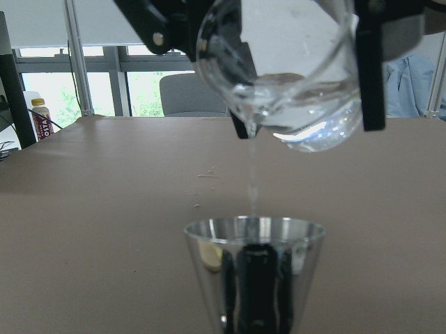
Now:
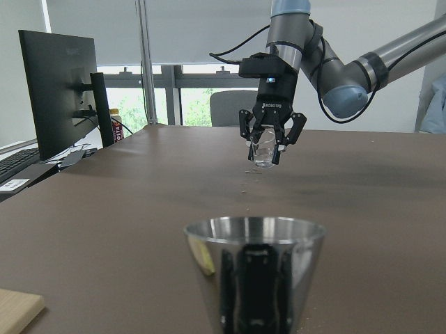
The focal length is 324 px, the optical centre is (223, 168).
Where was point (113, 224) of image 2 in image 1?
[11, 272]
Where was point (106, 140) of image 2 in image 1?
[24, 140]
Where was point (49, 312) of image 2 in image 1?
out of view
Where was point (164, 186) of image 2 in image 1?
[93, 203]
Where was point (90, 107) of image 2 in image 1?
[3, 98]
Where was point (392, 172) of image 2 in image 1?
[370, 167]
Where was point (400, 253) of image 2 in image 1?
[406, 290]
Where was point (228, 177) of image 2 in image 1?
[178, 184]
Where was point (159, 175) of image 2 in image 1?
[89, 185]
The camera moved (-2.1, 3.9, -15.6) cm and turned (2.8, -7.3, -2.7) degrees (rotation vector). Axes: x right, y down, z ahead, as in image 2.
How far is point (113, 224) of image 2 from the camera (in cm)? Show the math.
Match in image 1: (11, 272)
Lens distortion: small
With the camera's turn undone = (11, 272) rotated by (-2.8, 7.3, 2.7) degrees = (58, 273)
Parallax in x = 58 - 113 = -55 px
Pixels from centre = 58 - 223 = -165 px
Depth = (focal length * move right - pixels from centre * move ahead) / parallax = (324 * (-2.1) - (-165) * (-15.6)) / (-55) = (-680.4 - 2574) / (-55) = -3254.4 / (-55) = 59.2 cm
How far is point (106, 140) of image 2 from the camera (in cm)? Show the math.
Match in image 1: (24, 140)
Lens distortion: small
With the camera's turn undone = (24, 140) rotated by (-2.8, 7.3, 2.7) degrees = (79, 149)
Parallax in x = 79 - 106 = -27 px
Pixels from centre = 79 - 223 = -144 px
Depth = (focal length * move right - pixels from centre * move ahead) / parallax = (324 * (-2.1) - (-144) * (-15.6)) / (-27) = (-680.4 - 2246.4) / (-27) = -2926.8 / (-27) = 108.4 cm
